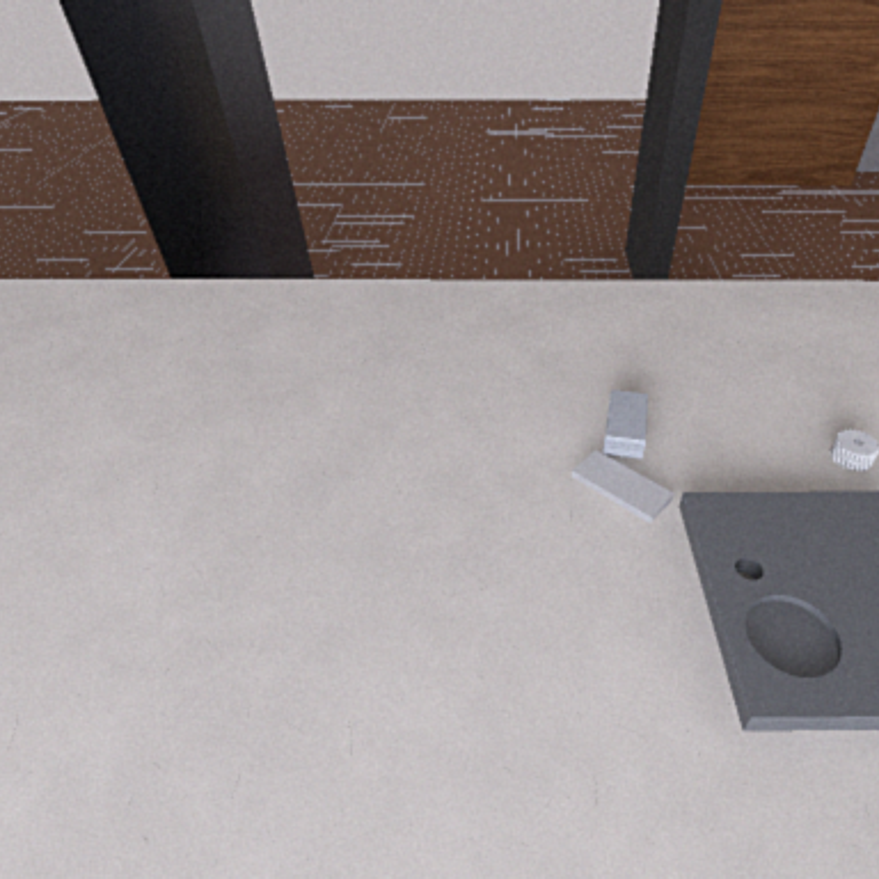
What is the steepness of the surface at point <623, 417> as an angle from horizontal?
0 degrees
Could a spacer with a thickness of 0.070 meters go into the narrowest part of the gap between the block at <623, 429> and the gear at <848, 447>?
yes
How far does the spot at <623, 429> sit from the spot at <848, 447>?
0.148 meters
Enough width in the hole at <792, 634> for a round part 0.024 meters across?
yes
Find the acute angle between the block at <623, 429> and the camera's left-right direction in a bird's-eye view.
74 degrees
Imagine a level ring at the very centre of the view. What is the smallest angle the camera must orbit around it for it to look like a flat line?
42 degrees
